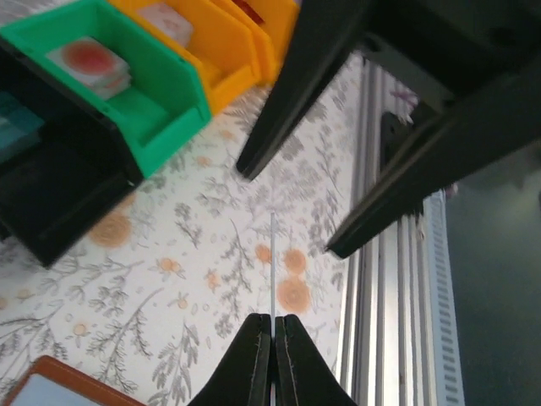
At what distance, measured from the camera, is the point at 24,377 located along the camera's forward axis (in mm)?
275

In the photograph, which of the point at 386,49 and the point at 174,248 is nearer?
the point at 386,49

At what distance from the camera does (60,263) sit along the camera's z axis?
0.33 metres

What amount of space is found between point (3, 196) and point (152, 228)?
5.36 inches

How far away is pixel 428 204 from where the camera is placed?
562 millimetres

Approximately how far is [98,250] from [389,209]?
30.9 centimetres

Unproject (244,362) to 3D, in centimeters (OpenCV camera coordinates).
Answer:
(-0.5, 2.9, 6.6)

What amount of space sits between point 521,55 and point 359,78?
1.993ft

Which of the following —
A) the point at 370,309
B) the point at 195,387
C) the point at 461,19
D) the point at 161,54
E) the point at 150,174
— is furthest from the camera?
the point at 370,309

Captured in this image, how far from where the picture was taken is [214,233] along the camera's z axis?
400 mm

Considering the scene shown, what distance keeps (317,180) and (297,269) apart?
0.449 ft

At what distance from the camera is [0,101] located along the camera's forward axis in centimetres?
35.2

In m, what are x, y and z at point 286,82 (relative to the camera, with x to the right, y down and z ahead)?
(0.005, -0.034, 0.104)

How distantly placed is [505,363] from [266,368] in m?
0.53

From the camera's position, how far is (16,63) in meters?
0.32

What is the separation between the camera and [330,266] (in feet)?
1.44

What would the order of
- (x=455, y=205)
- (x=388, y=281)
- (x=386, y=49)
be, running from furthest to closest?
(x=455, y=205), (x=388, y=281), (x=386, y=49)

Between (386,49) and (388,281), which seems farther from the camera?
(388,281)

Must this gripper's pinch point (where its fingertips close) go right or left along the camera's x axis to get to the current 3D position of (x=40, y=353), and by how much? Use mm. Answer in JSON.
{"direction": "left", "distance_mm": 184}

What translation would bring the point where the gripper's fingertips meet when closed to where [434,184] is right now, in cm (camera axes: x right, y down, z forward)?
(4.6, -3.9, 1.0)

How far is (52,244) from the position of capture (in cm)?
29.2

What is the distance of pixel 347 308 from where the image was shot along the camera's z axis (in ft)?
1.38

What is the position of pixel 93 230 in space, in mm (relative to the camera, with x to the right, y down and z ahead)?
(-171, 26, 350)

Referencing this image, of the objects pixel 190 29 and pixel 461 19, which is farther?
pixel 190 29

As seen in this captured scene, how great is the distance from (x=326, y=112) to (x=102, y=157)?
0.35 meters

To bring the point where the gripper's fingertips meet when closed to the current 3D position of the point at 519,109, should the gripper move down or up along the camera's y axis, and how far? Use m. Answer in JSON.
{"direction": "up", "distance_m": 0.058}

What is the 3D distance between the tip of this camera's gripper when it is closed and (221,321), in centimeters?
27.8
